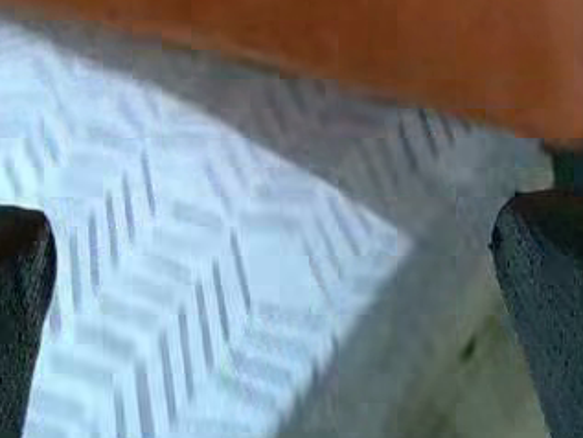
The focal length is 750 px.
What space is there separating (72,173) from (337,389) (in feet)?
0.604

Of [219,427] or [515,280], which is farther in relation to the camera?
[219,427]

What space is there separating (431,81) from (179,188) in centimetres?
15.0

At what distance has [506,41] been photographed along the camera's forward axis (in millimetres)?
319

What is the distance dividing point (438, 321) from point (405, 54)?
0.168m

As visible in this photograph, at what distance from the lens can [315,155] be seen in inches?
15.96

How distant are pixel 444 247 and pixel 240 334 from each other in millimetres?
118

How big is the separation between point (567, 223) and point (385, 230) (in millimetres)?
303

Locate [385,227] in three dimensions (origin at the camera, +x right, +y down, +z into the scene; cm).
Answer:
(4.8, 0.4, 39.1)

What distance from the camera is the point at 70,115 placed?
42.8cm

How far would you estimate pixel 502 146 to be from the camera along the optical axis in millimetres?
417

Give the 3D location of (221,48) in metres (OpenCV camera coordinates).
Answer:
(-0.034, -0.084, 0.360)

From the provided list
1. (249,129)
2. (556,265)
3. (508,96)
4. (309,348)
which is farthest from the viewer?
(249,129)

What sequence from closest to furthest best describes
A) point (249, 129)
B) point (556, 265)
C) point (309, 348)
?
point (556, 265), point (309, 348), point (249, 129)

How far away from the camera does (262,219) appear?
389 mm

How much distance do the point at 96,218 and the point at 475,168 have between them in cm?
20.6

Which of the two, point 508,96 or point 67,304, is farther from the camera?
point 67,304

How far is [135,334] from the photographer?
14.08 inches

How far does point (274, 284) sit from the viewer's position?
0.373m

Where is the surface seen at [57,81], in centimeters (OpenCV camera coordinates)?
(-14.4, -8.4, 44.3)

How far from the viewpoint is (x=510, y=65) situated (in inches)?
12.46

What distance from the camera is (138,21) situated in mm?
371

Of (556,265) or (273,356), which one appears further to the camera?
(273,356)
